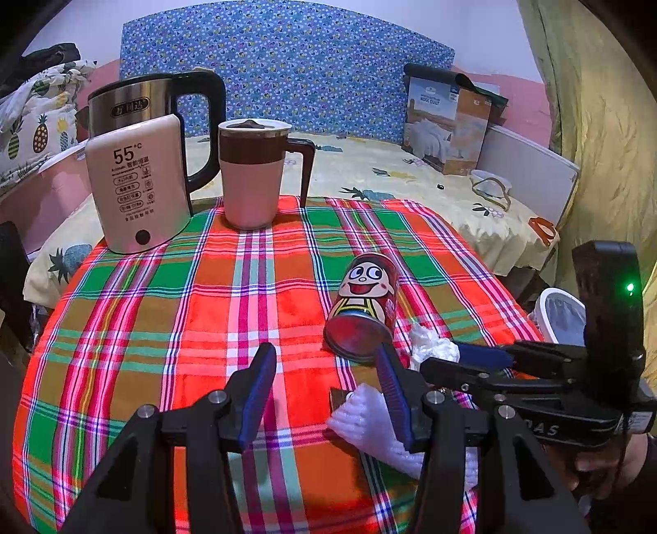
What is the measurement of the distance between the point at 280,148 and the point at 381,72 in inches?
52.34

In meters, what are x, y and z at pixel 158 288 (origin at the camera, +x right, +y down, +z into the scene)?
(-0.167, 0.004, 0.216)

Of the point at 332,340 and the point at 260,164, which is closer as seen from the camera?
the point at 332,340

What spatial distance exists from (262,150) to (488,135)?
1474mm

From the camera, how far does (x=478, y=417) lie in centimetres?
6.5

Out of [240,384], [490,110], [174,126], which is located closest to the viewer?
[240,384]

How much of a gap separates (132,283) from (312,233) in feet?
0.739

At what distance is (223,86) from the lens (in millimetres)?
235

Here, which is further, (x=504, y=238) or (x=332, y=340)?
(x=504, y=238)

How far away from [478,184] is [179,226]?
123.7cm

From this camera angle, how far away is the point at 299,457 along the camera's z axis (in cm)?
13.0

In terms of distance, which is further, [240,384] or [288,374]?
[288,374]

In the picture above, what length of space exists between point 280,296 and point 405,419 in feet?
0.586

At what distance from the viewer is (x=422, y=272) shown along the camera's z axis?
0.948 feet

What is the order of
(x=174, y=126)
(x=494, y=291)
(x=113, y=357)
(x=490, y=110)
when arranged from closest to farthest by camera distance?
(x=113, y=357), (x=174, y=126), (x=494, y=291), (x=490, y=110)

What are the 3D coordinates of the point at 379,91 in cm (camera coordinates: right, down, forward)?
(31.1, -109.2, 110.9)

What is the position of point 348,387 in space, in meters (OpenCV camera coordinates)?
(0.017, 0.075, 0.173)

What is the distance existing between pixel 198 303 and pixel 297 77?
1310 millimetres

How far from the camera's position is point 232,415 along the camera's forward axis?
2.79 inches

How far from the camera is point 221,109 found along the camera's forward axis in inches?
10.07

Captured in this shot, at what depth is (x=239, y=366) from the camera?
17.4 centimetres

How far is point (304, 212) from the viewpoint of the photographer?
36.1 cm

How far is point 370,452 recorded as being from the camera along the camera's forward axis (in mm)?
122
